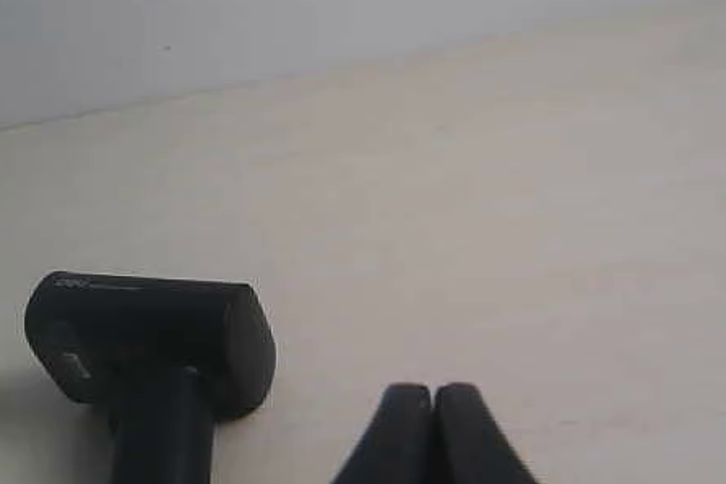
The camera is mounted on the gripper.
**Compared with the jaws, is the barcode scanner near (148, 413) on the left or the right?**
Going by the photo, left.

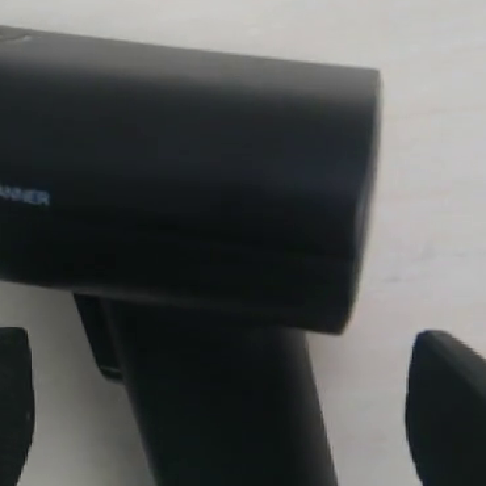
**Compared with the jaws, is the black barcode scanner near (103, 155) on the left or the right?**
Going by the photo, left.

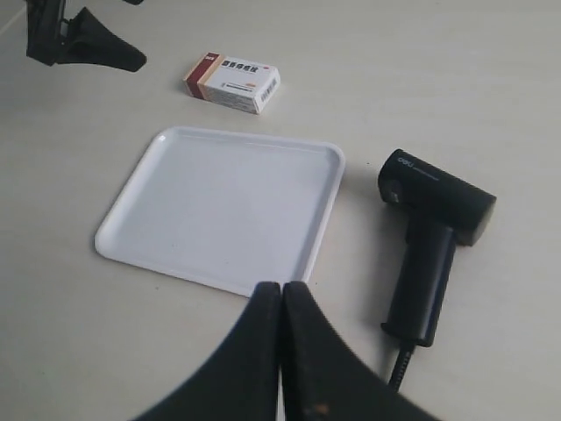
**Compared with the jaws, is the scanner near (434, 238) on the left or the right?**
Going by the photo, right.

